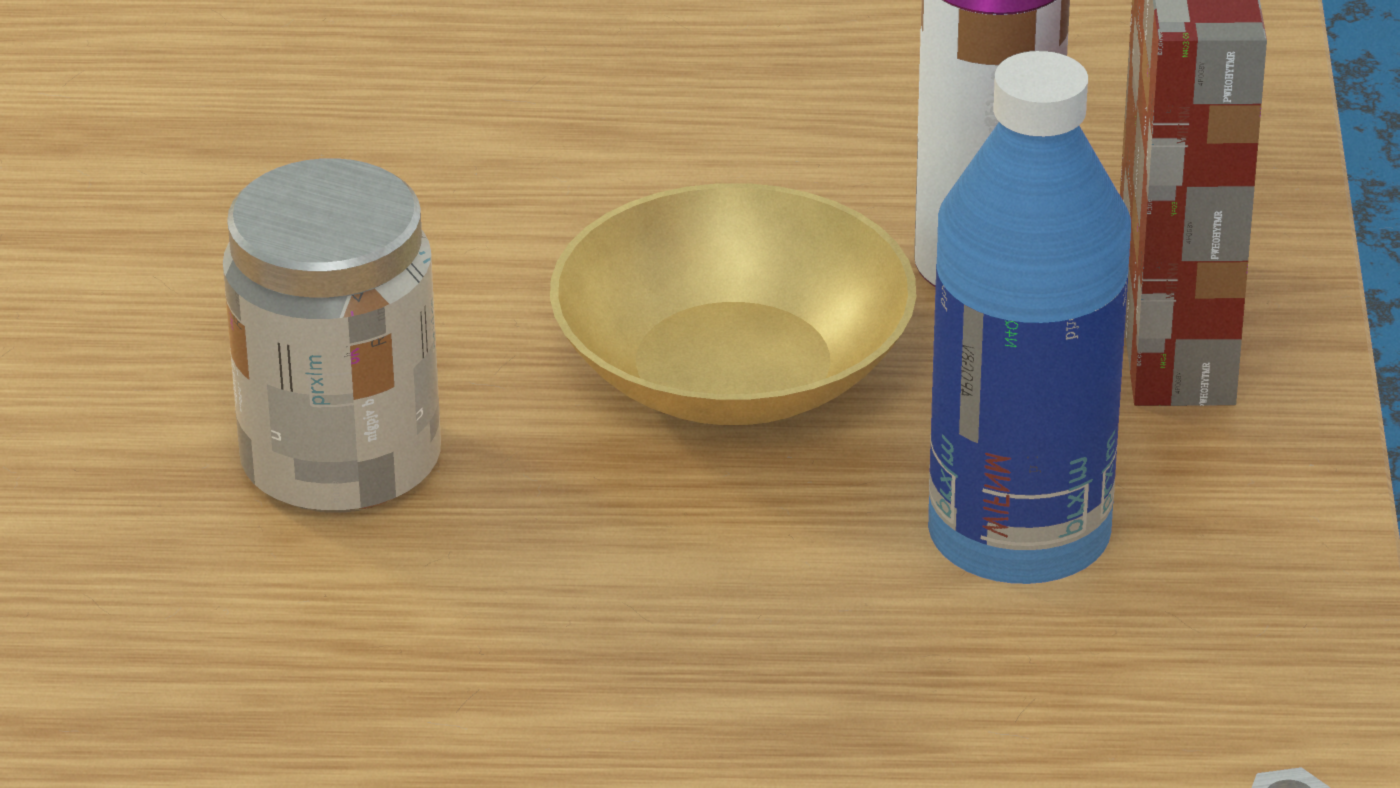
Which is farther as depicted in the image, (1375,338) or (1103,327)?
(1375,338)

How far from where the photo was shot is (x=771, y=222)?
5.434 feet

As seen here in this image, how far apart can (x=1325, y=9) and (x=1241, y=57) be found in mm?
1712

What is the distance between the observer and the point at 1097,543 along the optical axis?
5.039ft

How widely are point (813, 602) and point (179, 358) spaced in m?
0.268

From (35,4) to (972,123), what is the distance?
0.433 metres

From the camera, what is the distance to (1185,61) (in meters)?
1.518

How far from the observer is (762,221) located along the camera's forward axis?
165.7cm

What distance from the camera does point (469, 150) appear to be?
174.0 cm

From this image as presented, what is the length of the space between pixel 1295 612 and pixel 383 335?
323mm

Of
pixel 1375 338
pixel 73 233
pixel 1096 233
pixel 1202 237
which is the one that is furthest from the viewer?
pixel 1375 338

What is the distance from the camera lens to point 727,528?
1.555 meters

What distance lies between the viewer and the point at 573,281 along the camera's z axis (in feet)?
5.319

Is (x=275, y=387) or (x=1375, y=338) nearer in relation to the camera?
(x=275, y=387)

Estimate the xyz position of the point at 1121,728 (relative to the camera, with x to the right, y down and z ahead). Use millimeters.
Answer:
(139, 110, 1472)

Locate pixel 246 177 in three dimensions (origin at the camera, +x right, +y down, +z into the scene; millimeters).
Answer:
(-175, -84, 1727)

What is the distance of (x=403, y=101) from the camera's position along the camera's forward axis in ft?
5.799
